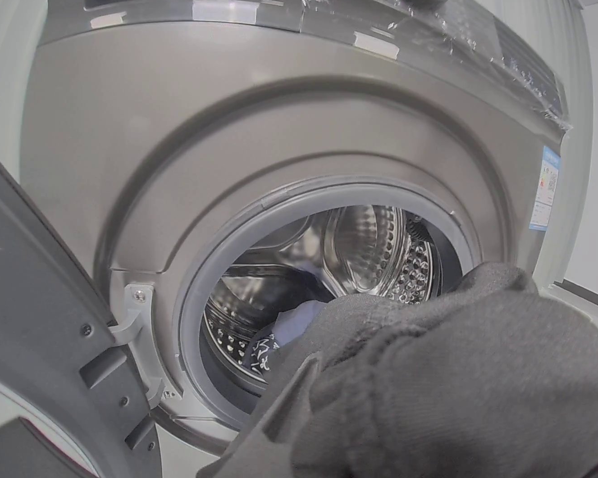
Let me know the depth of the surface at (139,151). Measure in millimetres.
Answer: I'd estimate 133 mm.
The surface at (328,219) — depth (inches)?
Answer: About 18.5 in from the camera.
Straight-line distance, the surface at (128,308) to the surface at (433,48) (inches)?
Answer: Just about 12.5 in.
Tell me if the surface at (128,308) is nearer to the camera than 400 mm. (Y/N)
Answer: Y
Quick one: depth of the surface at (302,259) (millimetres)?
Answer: 491 mm from the camera.
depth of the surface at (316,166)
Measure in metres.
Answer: Roughly 0.164 m.
